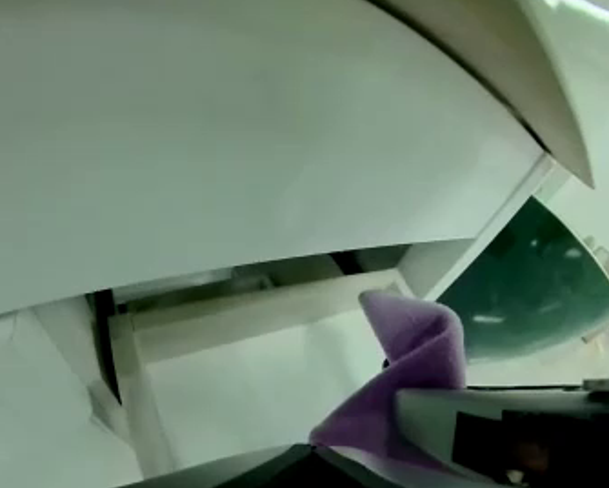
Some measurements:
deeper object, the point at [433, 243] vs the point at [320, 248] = point at [433, 243]
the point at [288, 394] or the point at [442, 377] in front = point at [442, 377]
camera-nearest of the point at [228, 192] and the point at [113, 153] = point at [113, 153]
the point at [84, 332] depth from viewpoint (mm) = 122
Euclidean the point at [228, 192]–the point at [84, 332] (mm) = 123
